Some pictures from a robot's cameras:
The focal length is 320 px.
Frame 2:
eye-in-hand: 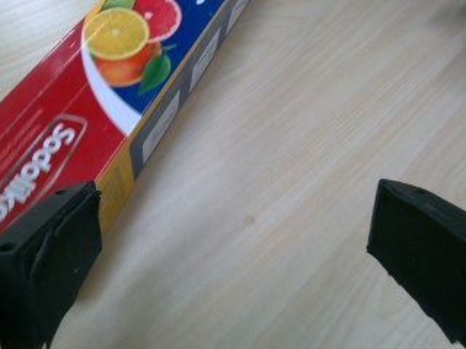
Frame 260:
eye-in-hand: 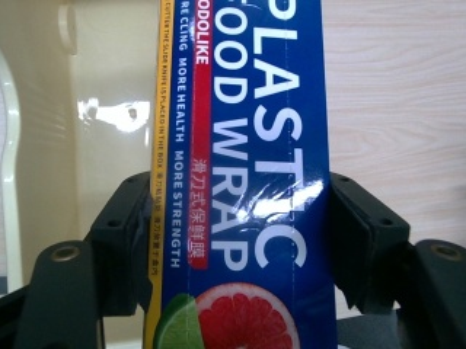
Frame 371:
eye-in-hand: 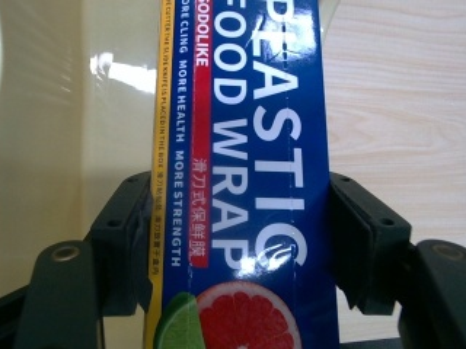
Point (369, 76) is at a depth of 34.2 cm.
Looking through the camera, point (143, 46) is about 28.2 cm away.
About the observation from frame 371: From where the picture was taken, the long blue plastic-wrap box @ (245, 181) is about 9.2 cm away.
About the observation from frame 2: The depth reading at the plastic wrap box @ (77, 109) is 12.6 cm.
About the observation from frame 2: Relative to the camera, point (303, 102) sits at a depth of 21.8 cm.
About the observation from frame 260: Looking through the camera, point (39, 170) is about 24.9 cm away.
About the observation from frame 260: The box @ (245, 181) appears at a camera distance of 9.2 cm.
